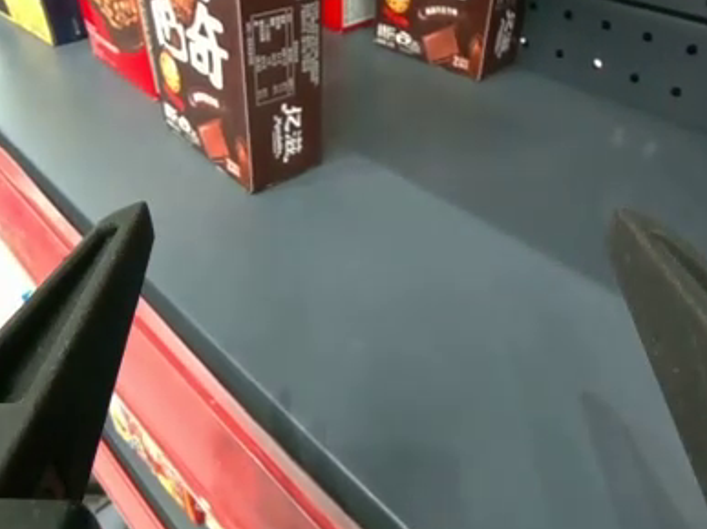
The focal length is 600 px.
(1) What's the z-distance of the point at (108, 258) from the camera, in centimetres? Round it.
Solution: Around 10 centimetres.
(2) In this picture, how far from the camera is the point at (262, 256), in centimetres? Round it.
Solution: Roughly 25 centimetres.
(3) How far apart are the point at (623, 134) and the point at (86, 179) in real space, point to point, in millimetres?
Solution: 289 millimetres or so.
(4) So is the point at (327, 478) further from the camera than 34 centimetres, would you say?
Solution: nope
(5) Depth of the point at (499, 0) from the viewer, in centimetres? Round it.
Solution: Maybe 35 centimetres.
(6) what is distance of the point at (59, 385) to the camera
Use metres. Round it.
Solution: That's 0.08 metres.
